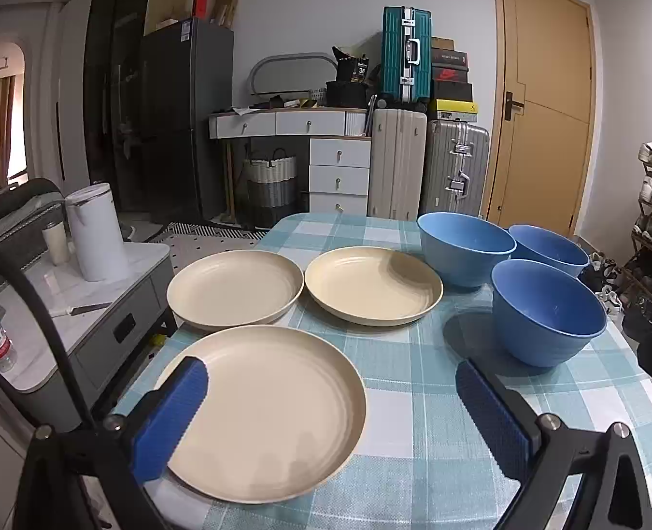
The point at 319,247 and the point at 209,317: which of them is farther from the lens?

Comparing the point at 209,317 and the point at 319,247, the more distant object is the point at 319,247.

How distant is the point at 295,499 from the point at 389,293?

Going straight from the point at 389,293 to the point at 295,499 covers 12.3 in.

Could you estimate how far the point at 541,256 is from the camera?

From the lens, the point at 541,256 is about 14.5 in away.

How much distance separates the camera from the point at 330,85?

From the lens, the point at 330,85 is about 57.2 in away.

Relative to the point at 295,499, how far back does the point at 164,54 sit?

The point at 164,54 is more remote from the camera than the point at 295,499 by 46.6 in.

depth of the point at 389,293

Judging by eye, the point at 389,293 is 16.8 in from the camera.

